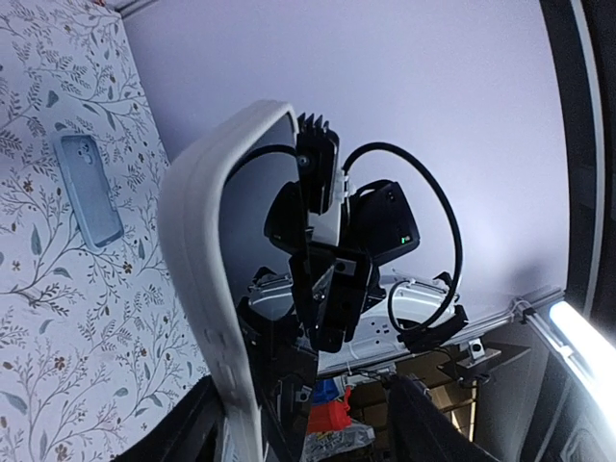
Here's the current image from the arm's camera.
<question>Tell me the distance from the viewpoint to the spot at (95, 250). Measure in cm. Number only.</question>
<answer>34</answer>
<question>Tell me the distance from the viewpoint to the spot at (192, 352). Measure in cm. Number only.</question>
<answer>49</answer>
<question>Tell me the distance from the viewpoint to the spot at (506, 422). Measure in cm. Number only.</question>
<answer>352</answer>
<question>Tell me the distance from the viewpoint to the spot at (218, 382). Measure in cm. Number only.</question>
<answer>8</answer>
<question>Tell me the distance from the viewpoint to the spot at (267, 45). Measure in cm. Number only.</question>
<answer>58</answer>
<question>Tell me the distance from the viewpoint to the spot at (160, 58). Measure in cm. Number only.</question>
<answer>58</answer>
